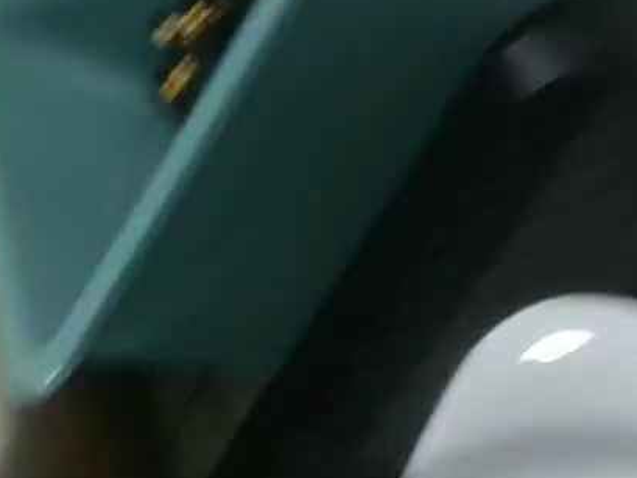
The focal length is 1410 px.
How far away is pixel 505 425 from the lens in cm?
27.0

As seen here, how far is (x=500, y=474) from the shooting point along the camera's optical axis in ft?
0.889

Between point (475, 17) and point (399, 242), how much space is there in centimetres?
5.8

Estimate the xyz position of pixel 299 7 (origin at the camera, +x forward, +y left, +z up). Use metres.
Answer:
(0.303, 0.004, 0.050)

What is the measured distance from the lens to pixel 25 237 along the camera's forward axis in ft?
1.256

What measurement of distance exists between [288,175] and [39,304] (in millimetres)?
73

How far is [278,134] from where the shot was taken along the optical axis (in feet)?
1.075

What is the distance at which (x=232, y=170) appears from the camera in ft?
1.077

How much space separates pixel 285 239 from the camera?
0.353m

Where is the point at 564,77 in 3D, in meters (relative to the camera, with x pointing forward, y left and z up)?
(0.310, -0.053, 0.035)

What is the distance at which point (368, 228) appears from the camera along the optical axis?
0.362 m

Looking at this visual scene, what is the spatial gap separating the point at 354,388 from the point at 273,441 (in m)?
0.037

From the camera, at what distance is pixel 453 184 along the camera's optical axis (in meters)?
0.336

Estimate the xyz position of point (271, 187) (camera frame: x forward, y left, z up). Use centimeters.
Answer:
(33.9, 1.1, 1.2)

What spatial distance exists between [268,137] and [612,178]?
0.081 meters

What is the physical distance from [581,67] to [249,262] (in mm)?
96

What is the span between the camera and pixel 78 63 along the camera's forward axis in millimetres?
500
